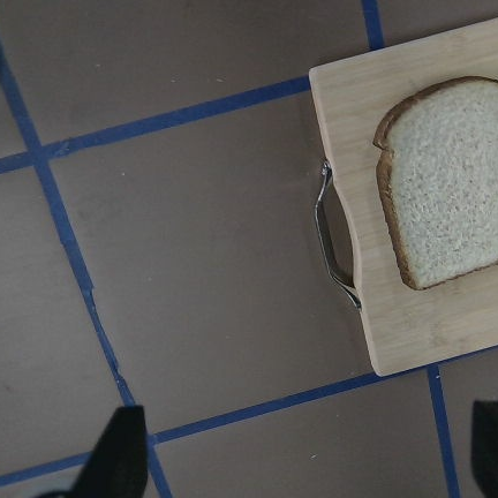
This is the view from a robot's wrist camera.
### What offset, measured in the gripper's frame, separates the fingertips from the bread?
(a) 0.117 m right, 0.070 m up and 0.210 m forward
(b) 0.117 m left, 0.070 m up and 0.210 m forward
(c) 0.117 m right, 0.070 m down and 0.210 m forward
(d) 0.117 m left, 0.070 m down and 0.210 m forward
a

